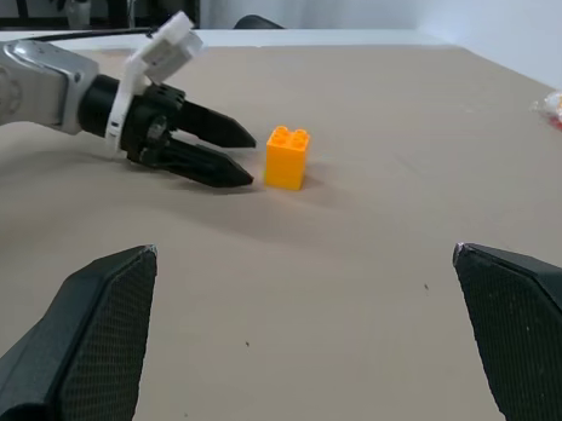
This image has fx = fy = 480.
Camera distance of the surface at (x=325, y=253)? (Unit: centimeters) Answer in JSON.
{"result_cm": 31.8}
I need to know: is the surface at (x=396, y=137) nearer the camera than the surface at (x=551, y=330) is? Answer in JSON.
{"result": false}
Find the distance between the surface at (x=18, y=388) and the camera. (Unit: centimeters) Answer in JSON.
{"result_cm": 5.7}
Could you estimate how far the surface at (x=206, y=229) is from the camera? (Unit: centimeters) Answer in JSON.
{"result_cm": 32.7}
